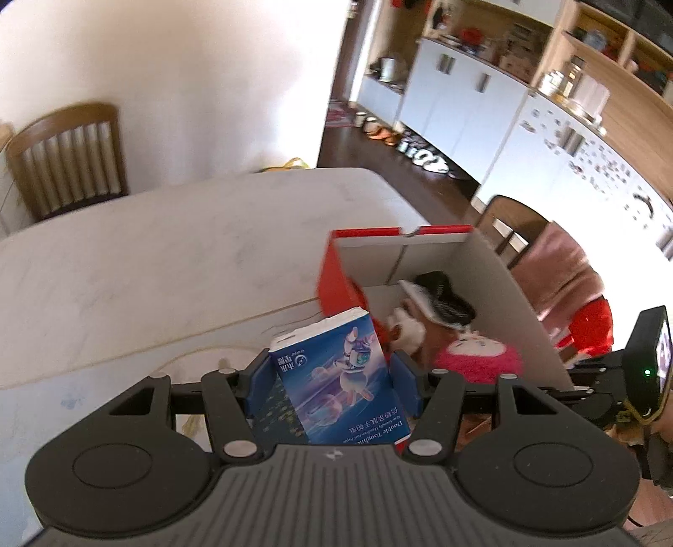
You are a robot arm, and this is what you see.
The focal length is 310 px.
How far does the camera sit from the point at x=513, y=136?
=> The point at x=513, y=136 is at a depth of 1556 millimeters.
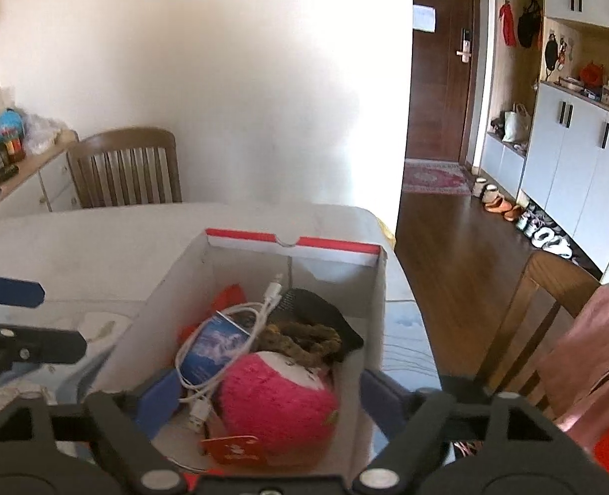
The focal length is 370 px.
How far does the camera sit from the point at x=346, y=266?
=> The point at x=346, y=266 is at a depth of 445 millimeters.
